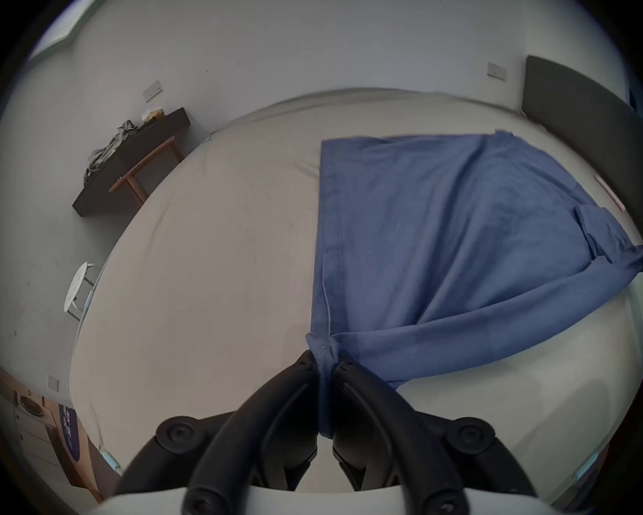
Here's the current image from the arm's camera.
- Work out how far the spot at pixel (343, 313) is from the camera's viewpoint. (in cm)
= 16.5
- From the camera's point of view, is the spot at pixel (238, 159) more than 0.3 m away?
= yes
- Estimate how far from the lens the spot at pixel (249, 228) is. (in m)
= 0.262
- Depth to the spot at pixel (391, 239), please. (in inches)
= 7.8
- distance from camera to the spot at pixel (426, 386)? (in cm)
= 11.4
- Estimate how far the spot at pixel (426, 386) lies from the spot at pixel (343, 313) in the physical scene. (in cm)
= 8.9
